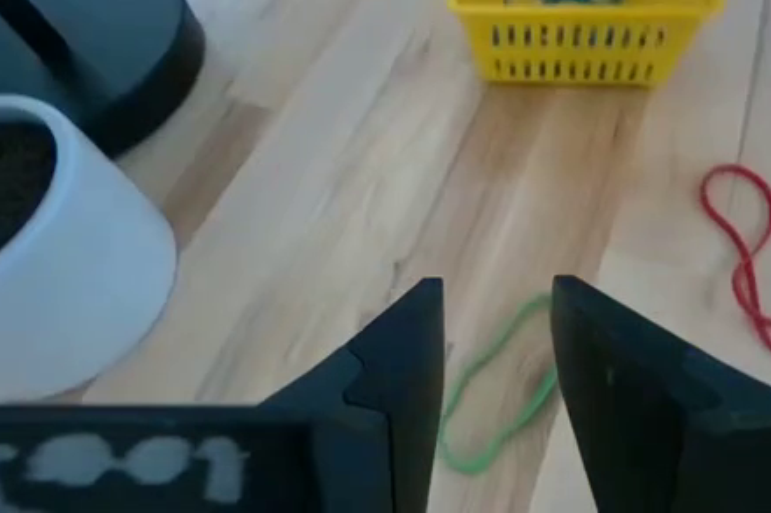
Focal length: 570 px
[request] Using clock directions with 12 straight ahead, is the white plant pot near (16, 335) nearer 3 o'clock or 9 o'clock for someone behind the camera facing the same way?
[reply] 9 o'clock
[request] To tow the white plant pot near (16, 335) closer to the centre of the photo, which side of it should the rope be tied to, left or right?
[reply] right
